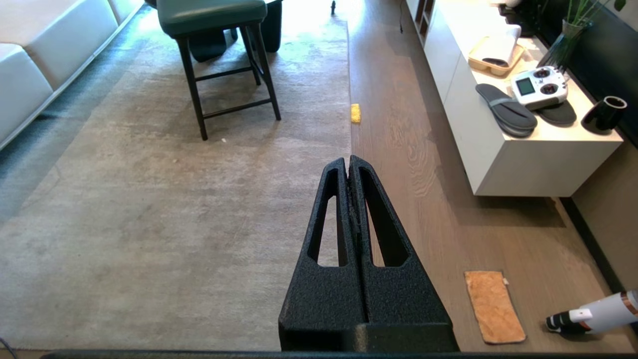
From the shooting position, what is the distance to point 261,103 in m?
1.653

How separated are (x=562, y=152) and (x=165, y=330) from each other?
4.806 feet

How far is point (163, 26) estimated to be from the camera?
1.196 meters

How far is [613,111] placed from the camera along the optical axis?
3.288 feet

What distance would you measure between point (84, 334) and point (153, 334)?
22.6 centimetres

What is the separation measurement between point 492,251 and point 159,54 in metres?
2.335

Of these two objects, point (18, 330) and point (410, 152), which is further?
point (410, 152)

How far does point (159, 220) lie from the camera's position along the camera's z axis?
133.9 centimetres

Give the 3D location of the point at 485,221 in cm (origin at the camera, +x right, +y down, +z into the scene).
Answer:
(68.8, 14.5, 132.0)

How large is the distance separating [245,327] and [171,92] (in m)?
1.485

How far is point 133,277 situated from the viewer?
1178 millimetres

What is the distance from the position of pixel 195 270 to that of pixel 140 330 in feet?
0.821

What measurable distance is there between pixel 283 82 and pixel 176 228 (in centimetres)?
111.0

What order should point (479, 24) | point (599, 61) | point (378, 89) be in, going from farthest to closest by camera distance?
point (378, 89)
point (479, 24)
point (599, 61)

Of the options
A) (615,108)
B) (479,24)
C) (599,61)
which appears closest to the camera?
(615,108)

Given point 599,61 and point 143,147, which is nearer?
point 599,61

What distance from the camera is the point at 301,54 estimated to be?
2186mm

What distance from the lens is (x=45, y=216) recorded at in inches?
53.56

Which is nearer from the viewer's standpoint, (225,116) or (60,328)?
(60,328)

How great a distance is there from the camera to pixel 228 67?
209.1 centimetres

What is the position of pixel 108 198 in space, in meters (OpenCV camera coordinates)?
(-0.931, 0.052, 1.415)

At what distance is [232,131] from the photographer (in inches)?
66.34

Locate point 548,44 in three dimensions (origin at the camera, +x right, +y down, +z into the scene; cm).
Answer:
(103.9, -64.2, 143.4)
